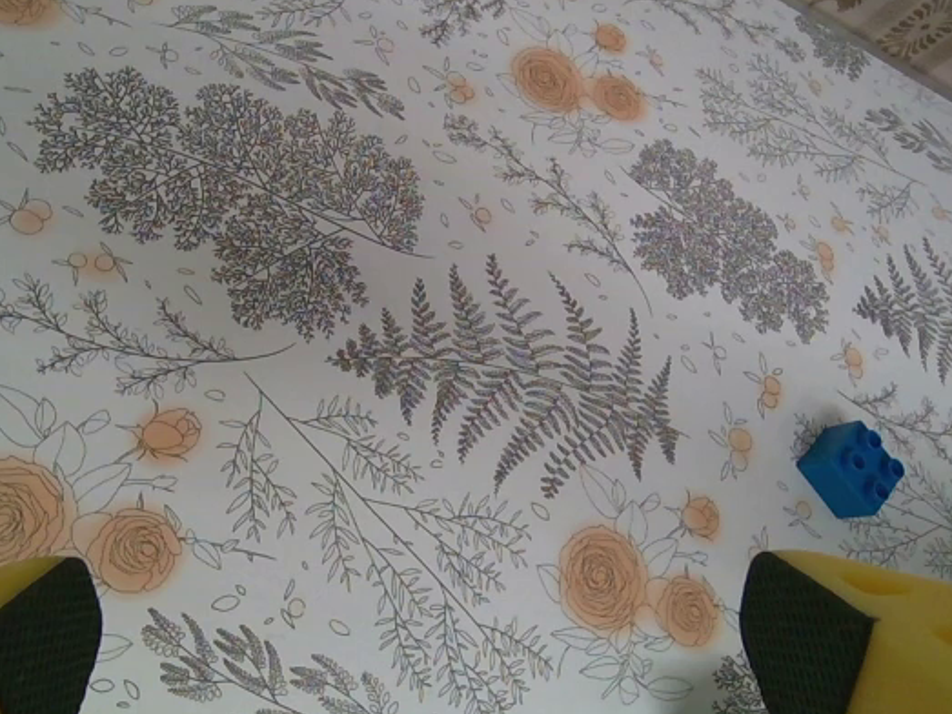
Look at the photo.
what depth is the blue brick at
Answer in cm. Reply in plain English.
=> Roughly 31.5cm.
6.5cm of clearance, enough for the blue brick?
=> yes
